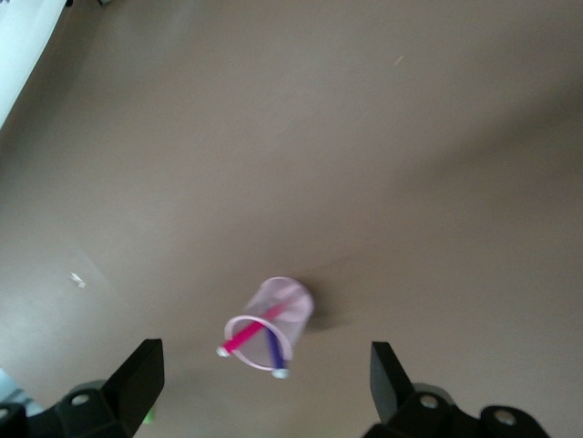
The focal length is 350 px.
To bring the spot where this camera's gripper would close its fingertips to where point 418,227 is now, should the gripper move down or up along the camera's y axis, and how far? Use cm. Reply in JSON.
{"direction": "up", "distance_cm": 5.1}

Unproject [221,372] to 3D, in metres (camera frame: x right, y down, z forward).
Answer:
(-0.140, 0.295, 0.682)

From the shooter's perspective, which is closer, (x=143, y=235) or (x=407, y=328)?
(x=407, y=328)

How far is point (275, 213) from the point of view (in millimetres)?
474

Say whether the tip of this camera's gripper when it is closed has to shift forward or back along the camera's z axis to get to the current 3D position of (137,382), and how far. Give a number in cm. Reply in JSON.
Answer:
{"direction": "back", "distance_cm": 4.0}

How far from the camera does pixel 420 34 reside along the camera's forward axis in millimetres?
326

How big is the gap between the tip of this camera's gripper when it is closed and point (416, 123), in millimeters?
288

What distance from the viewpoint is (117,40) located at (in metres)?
0.451

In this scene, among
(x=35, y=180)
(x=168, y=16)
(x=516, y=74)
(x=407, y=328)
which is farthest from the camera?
(x=35, y=180)

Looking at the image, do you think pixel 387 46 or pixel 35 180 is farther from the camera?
pixel 35 180

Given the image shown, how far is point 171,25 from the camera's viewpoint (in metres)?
0.415

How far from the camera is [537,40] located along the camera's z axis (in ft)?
0.974

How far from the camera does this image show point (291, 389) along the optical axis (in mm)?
623

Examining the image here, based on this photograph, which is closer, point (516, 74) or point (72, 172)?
point (516, 74)

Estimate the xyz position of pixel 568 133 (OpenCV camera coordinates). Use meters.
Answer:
(0.249, -0.078, 0.316)

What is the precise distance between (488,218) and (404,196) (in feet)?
0.296

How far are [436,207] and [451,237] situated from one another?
40 millimetres

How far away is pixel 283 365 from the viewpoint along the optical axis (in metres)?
0.460

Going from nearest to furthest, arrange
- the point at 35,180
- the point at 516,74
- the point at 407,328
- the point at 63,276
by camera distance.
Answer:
the point at 516,74 < the point at 407,328 < the point at 35,180 < the point at 63,276

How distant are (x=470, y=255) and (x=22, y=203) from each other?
79.9cm

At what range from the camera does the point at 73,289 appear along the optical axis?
75.9 centimetres

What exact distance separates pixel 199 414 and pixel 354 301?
0.532 meters

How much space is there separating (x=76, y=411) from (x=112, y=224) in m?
0.575

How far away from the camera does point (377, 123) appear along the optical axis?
0.375m

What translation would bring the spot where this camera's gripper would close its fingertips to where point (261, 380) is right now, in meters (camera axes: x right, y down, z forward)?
(-0.048, 0.235, 0.482)

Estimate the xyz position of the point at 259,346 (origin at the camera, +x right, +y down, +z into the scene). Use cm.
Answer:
(-4.8, 17.5, 48.9)

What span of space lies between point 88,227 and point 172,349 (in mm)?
288
